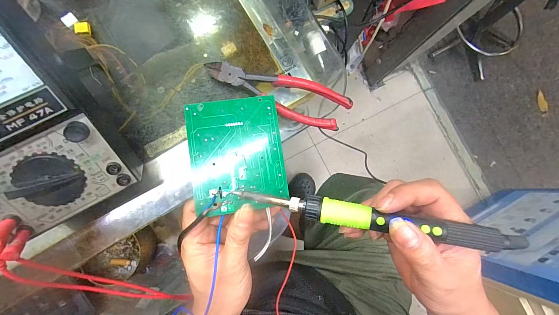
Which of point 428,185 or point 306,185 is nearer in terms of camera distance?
point 428,185

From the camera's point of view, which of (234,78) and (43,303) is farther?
(43,303)

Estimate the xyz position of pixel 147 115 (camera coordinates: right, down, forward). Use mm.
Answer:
(-138, -44, 278)

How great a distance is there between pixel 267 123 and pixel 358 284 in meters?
0.371

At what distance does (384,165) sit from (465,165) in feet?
1.319

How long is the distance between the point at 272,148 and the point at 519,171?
5.915 ft

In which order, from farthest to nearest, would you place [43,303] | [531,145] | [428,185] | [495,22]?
[531,145] > [495,22] > [43,303] > [428,185]

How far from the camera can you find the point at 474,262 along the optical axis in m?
0.211

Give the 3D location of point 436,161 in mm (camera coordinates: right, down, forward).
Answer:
(731, 18, 1230)

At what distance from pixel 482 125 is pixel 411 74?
58.2 centimetres

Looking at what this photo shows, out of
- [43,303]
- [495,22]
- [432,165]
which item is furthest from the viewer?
[495,22]

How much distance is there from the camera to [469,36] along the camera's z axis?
1.452 metres

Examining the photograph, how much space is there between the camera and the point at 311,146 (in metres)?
1.119

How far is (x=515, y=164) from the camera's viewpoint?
58.01 inches

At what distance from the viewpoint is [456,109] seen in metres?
1.463

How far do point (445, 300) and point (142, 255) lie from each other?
329 millimetres

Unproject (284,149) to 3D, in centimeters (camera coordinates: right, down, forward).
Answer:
(2.1, -3.1, 108.0)

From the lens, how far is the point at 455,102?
1460 mm

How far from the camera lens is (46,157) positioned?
206 millimetres

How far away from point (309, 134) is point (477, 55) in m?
1.118

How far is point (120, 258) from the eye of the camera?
0.368 metres

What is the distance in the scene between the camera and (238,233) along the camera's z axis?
25.4 cm

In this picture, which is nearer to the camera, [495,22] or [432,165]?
[432,165]
